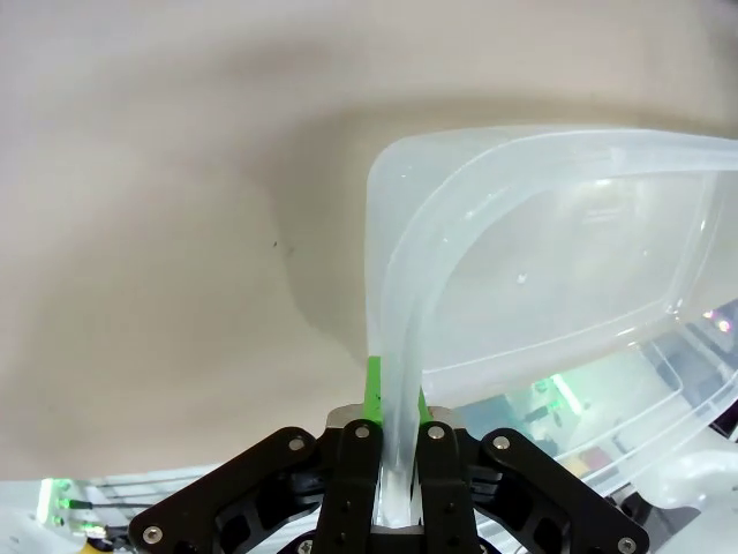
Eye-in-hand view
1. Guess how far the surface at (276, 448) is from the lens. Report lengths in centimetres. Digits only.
10.0
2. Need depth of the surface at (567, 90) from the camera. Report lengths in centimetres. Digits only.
18.4
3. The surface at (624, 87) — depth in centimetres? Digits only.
18.9
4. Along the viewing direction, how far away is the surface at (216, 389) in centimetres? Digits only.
23.2
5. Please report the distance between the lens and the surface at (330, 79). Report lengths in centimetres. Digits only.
15.9
